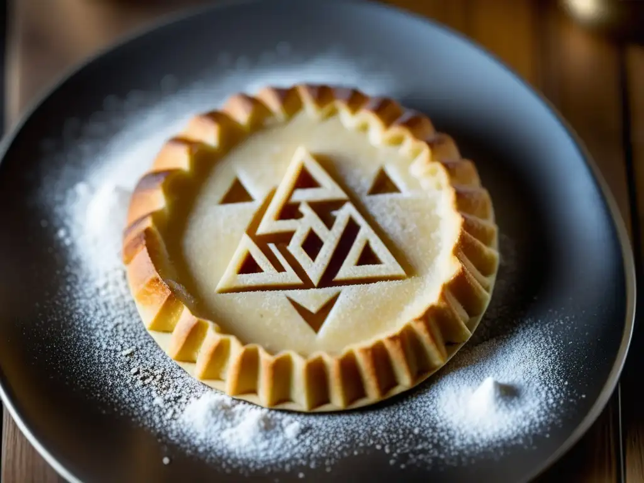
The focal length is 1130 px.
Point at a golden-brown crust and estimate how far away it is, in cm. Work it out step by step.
Pixel: (316, 368)
Opposite edges: (126, 263), (497, 260)
Size in the image = sqrt((497 - 126)^2 + (263 - 260)^2) = 371 px
Real size ≈ 11.2 cm
Depth = focal length * real size / size in the image = 1130 * 11.2 / 371 = 34.1 cm
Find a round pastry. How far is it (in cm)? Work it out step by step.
Pixel: (311, 247)
Opposite edges: (126, 247), (497, 249)
Size in the image = sqrt((497 - 126)^2 + (249 - 247)^2) = 371 px
Real size ≈ 11.4 cm
Depth = focal length * real size / size in the image = 1130 * 11.4 / 371 = 34.7 cm
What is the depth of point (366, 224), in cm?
34.9
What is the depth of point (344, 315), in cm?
33.4
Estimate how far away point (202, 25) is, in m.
0.409
